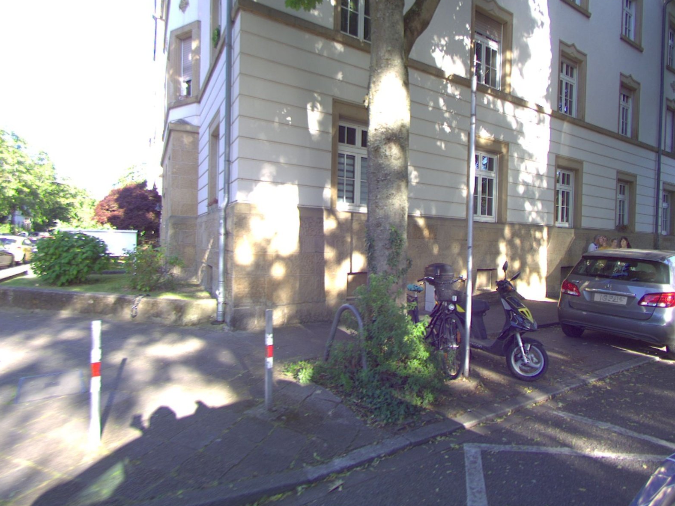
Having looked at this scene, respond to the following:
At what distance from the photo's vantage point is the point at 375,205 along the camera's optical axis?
4806mm

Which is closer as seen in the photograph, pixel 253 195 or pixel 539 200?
pixel 253 195

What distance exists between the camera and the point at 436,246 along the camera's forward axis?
928 centimetres

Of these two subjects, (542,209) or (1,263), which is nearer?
(542,209)

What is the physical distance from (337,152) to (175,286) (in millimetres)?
4724

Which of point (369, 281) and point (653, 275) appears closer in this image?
point (369, 281)

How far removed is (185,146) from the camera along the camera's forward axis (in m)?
11.3

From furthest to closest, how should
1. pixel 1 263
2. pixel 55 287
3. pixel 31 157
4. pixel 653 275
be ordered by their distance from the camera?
pixel 31 157 → pixel 1 263 → pixel 55 287 → pixel 653 275

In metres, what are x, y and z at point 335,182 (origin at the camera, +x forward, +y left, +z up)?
(7.80, 0.05, 1.26)

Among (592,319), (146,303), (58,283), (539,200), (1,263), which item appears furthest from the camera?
(1,263)

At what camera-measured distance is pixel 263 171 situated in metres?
7.03

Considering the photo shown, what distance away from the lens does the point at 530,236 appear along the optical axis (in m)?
11.2

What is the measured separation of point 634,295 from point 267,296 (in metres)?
5.63

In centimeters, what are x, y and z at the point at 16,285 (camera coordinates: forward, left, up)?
(821, 618, -60)

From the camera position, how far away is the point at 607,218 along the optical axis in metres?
13.7

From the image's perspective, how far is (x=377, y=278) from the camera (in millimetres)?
4294

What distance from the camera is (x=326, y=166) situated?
7.66 m

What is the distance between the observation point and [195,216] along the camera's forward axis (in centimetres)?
1142

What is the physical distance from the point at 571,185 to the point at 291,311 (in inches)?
394

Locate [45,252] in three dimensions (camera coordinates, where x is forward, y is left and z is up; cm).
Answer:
(961, 658, 1)

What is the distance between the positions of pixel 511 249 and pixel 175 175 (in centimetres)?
890

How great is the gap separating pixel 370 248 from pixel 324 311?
3.05 metres

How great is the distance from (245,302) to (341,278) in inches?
74.2
